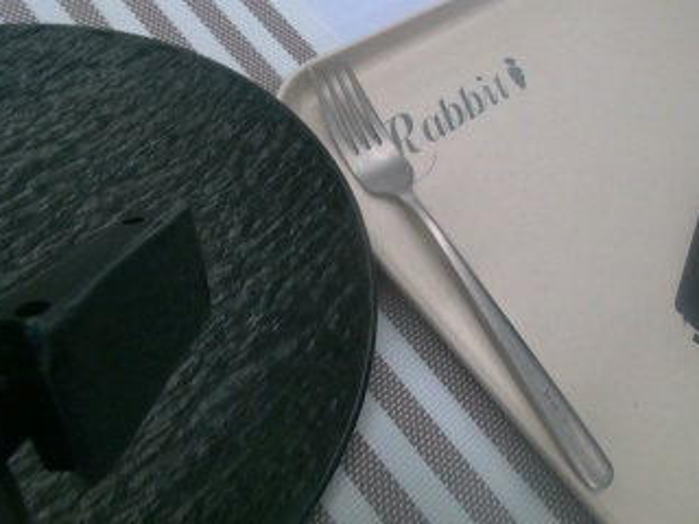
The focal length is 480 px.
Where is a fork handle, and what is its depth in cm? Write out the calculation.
Location: (584, 455)
Edge pixels: (409, 192), (605, 486)
Span in the image = √((605 - 409)² + (486 - 192)²) = 353 px
Actual span ≈ 13.1 cm
Distance from the camera = focal length · actual span / span in the image = 480 · 13.1 / 353 = 17.8 cm
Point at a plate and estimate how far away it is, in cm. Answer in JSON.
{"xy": [108, 125], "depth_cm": 17.1}
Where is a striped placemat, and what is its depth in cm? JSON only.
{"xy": [442, 463], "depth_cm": 16.1}
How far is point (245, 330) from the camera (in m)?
0.15
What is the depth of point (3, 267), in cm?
15.0
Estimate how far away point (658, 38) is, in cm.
26.8
